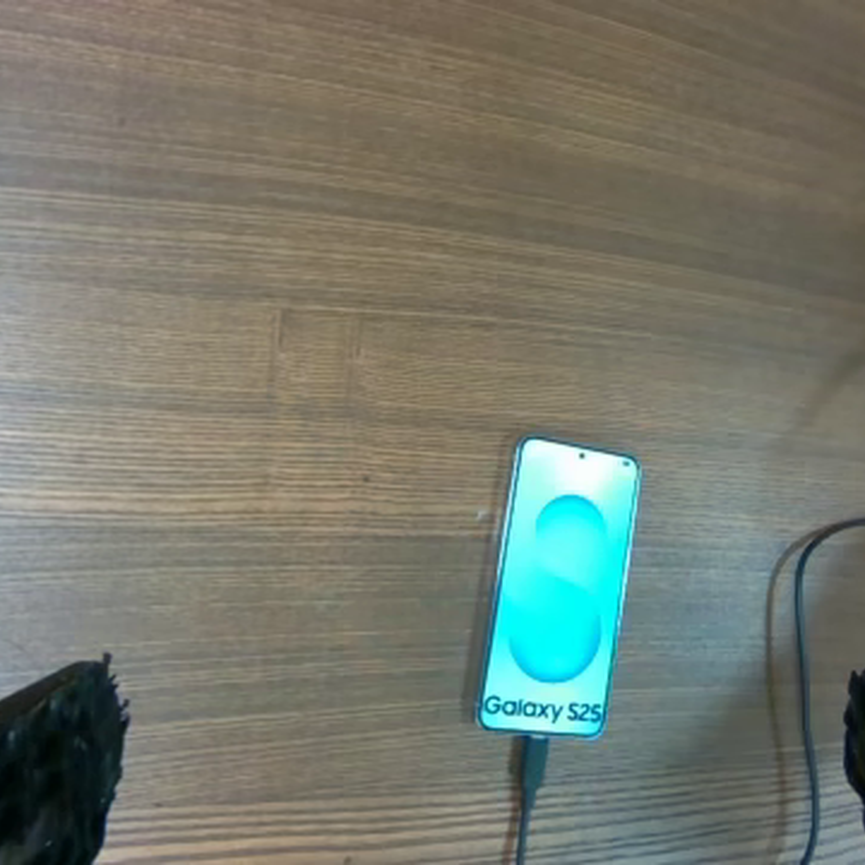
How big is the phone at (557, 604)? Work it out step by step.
True size ≈ 14.5 cm
Endpoints: (538, 734), (582, 447)
Size in pixels = √((582 - 538)² + (734 - 447)²) = 290 px
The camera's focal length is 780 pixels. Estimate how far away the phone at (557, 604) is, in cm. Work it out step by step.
Distance = focal length · true size / size in pixels = 780 · 14.5 / 290 = 39.0 cm
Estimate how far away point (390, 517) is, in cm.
37.4
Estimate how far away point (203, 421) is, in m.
0.347
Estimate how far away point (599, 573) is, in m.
0.403
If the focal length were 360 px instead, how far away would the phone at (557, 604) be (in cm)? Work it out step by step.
Distance = focal length · true size / size in pixels = 360 · 14.5 / 290 = 18.0 cm
